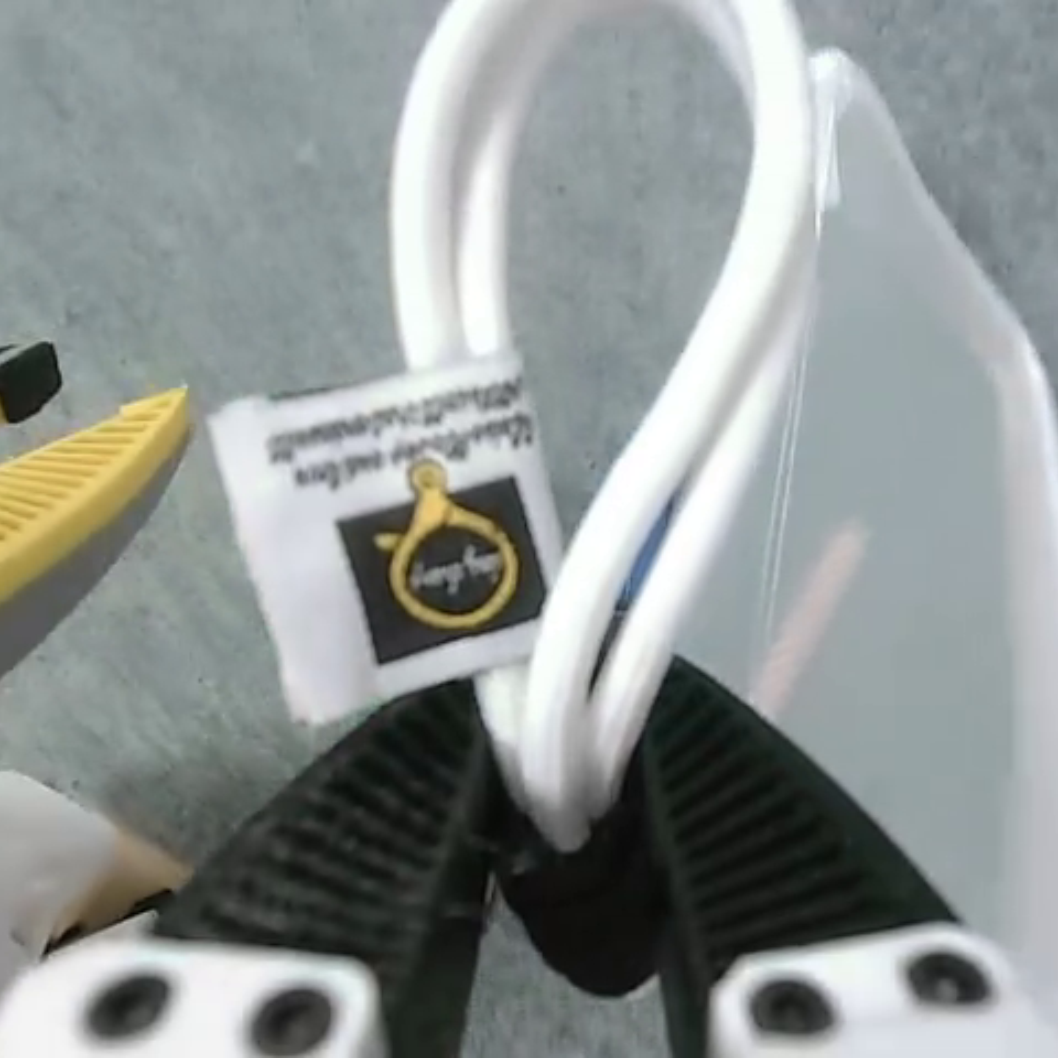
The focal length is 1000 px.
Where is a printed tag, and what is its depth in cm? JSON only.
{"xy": [391, 501], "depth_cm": 10.0}
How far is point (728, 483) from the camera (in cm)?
10.6
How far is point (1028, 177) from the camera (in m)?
0.33
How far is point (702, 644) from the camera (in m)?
0.31
